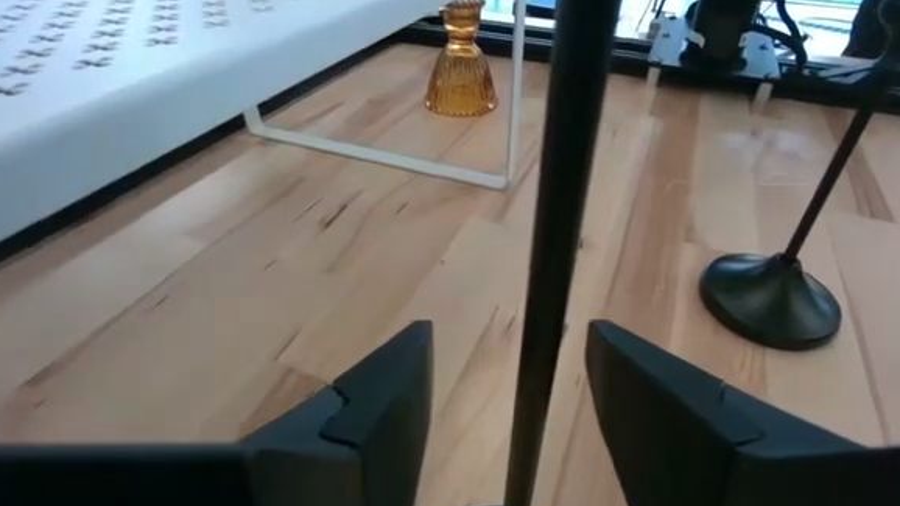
gap between jaw tips and the stand at 569,182? Tell me briefly.
I estimate 58 mm.
